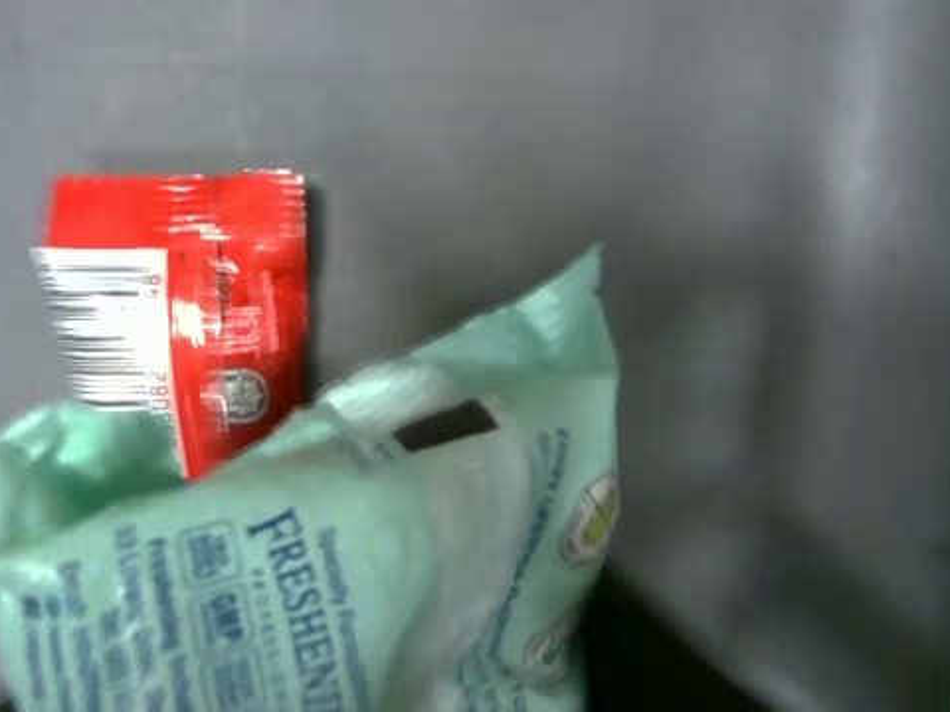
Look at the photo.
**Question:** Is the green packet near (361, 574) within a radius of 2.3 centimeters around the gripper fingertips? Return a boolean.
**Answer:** false

